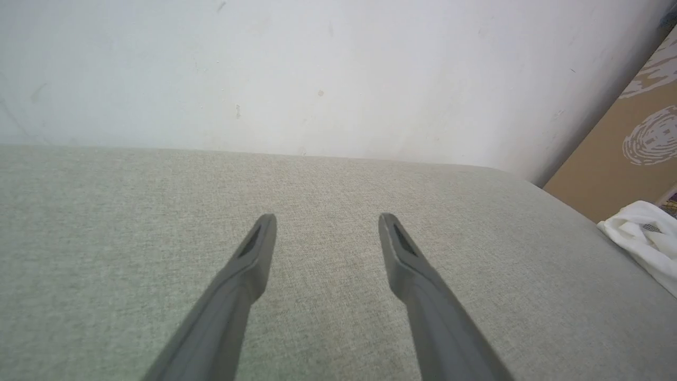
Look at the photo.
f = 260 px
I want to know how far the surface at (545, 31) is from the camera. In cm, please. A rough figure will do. 52 centimeters
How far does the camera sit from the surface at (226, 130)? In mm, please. 402 millimeters
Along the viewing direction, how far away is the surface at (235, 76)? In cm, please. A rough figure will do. 36 centimeters
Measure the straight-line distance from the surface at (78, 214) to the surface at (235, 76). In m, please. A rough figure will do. 0.26 meters
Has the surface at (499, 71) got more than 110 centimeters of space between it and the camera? No
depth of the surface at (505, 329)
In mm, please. 164 millimeters
